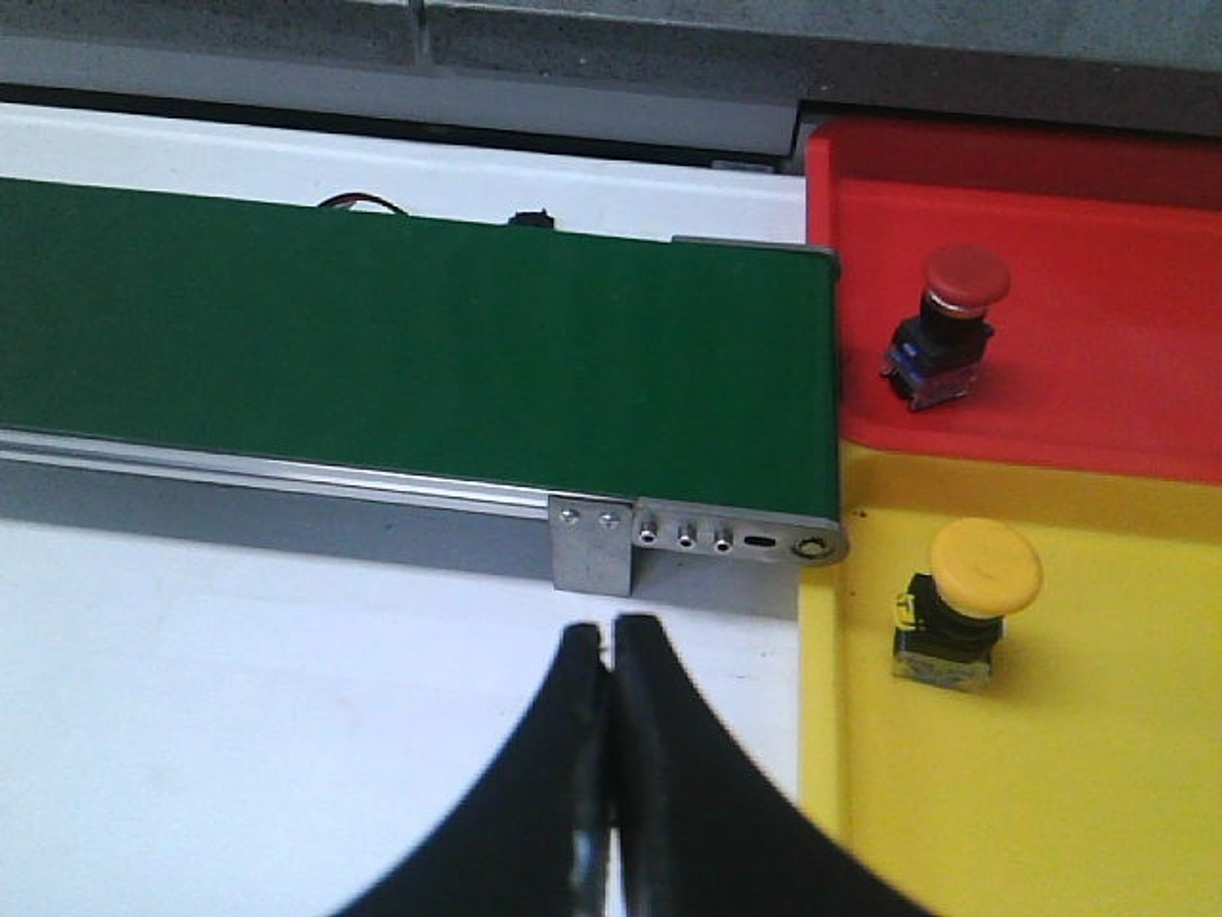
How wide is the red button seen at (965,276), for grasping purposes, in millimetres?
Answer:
~35 millimetres
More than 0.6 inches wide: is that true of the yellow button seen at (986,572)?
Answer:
yes
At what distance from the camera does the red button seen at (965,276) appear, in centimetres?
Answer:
~41.6 centimetres
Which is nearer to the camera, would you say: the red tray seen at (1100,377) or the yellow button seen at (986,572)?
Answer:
the yellow button
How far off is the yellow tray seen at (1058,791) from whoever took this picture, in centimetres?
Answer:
~35.3 centimetres
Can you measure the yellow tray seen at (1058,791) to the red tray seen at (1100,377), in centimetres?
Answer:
~22.1 centimetres
